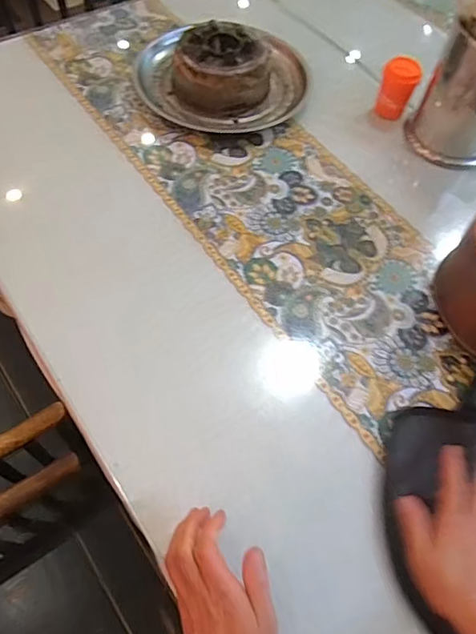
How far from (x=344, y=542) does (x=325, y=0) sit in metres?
1.016

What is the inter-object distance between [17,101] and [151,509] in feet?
2.154

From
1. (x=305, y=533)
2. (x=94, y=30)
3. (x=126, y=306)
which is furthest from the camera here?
(x=94, y=30)

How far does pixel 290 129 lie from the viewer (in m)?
0.773

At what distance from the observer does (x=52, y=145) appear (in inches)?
29.08

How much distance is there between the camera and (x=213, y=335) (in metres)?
0.578

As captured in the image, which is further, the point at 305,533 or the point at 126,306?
the point at 126,306

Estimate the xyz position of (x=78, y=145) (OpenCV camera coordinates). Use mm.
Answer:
(-237, -255, 740)

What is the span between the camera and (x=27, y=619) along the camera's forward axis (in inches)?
28.05

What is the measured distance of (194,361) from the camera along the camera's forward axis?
559mm

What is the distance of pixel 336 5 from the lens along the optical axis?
1.014m

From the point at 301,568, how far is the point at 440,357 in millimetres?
283

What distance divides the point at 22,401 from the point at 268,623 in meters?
0.624

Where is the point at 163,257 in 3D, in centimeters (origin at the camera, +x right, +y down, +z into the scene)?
(-9.5, -7.5, 62.9)

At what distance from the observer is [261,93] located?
79.1cm

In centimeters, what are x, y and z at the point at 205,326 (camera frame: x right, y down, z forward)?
(-3.8, 1.1, 58.3)

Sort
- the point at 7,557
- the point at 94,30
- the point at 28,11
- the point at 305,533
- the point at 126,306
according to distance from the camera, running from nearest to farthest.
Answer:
the point at 305,533 → the point at 126,306 → the point at 7,557 → the point at 94,30 → the point at 28,11

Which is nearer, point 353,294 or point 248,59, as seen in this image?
point 353,294

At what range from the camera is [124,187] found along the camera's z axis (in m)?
0.693

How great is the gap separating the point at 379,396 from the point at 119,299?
320mm

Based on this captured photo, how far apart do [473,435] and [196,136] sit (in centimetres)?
55.4

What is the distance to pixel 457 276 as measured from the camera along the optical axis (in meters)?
0.584
